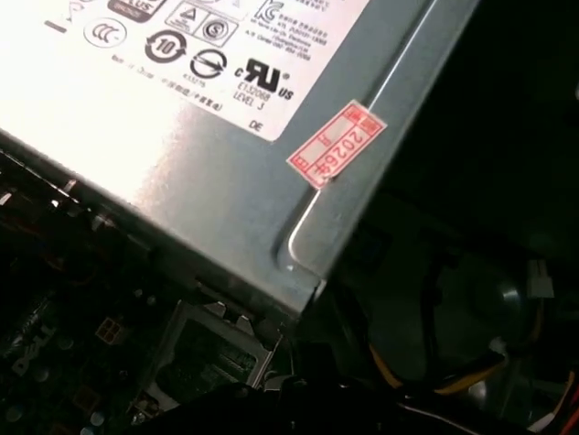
The distance from the camera to the spot at pixel 148,329 is 18.0 centimetres.
The distance from the camera to the spot at pixel 461,33 is 6.0 centimetres.
The distance from the camera to the spot at pixel 549,200 is 14.5 centimetres.
The distance from the camera to the spot at pixel 210,229 is 4.9 centimetres.
The distance from the camera to the spot at pixel 151,246 is 19.9 centimetres.
